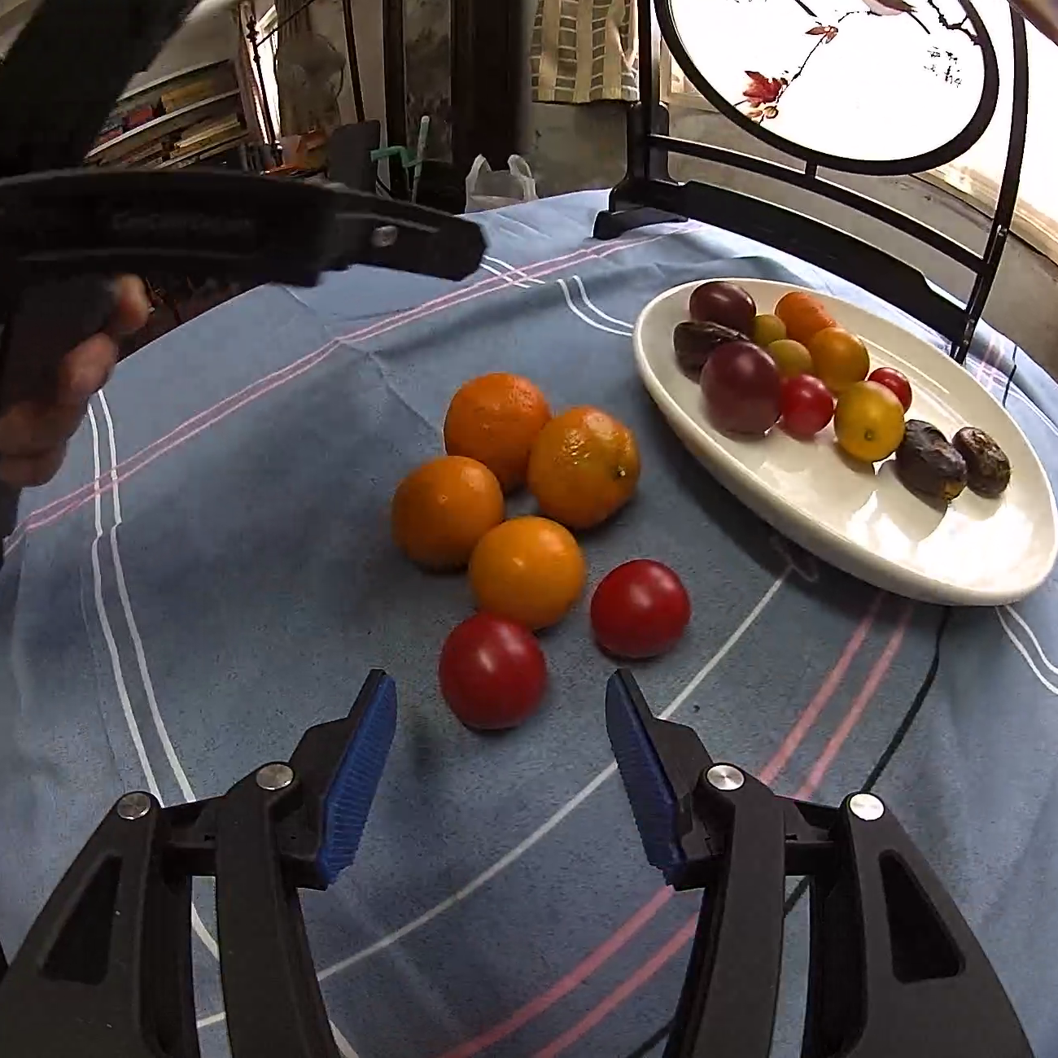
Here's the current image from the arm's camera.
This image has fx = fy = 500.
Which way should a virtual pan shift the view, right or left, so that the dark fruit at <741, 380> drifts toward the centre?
right
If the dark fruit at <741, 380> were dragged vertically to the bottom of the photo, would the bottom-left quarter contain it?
no
